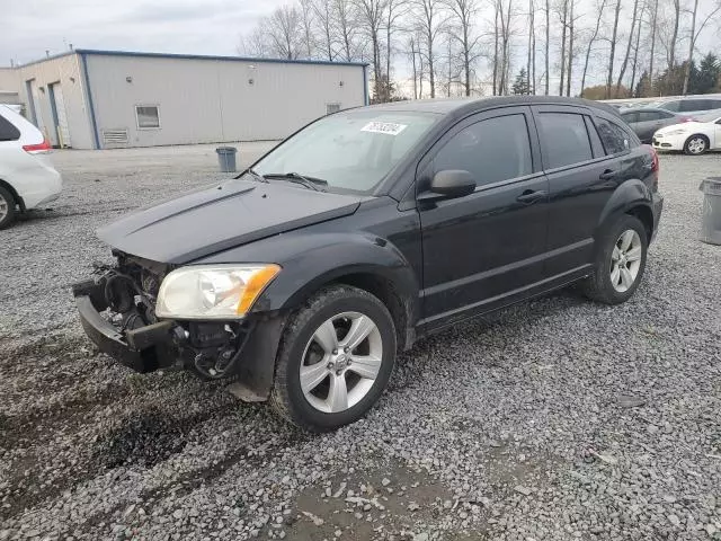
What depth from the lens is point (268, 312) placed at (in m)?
2.71

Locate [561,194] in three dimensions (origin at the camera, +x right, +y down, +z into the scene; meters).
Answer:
(1.44, -0.55, 4.12)

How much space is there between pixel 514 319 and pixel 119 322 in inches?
115

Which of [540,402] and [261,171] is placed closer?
[540,402]

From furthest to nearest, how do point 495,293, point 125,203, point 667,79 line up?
point 667,79 > point 125,203 > point 495,293

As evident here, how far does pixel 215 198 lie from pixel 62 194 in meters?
9.89

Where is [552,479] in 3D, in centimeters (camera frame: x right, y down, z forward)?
(89, 97, 266)

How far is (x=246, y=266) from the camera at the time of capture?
107 inches

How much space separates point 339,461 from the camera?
9.29 feet

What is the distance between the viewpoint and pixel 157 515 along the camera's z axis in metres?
2.47

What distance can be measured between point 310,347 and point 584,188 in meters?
2.56

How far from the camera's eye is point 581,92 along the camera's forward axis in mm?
56906

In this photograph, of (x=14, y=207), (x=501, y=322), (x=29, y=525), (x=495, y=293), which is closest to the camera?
(x=29, y=525)

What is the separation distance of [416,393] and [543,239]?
1.49 m

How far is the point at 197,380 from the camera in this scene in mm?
3611

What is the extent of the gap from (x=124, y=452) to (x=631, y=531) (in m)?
2.37

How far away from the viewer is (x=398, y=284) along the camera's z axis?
321 centimetres

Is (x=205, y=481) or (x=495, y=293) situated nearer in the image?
(x=205, y=481)

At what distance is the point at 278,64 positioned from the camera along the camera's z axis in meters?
33.2

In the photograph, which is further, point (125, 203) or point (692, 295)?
point (125, 203)

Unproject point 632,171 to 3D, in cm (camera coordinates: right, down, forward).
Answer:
(227, -82, 479)

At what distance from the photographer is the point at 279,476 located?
2723 mm

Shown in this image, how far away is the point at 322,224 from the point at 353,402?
98cm
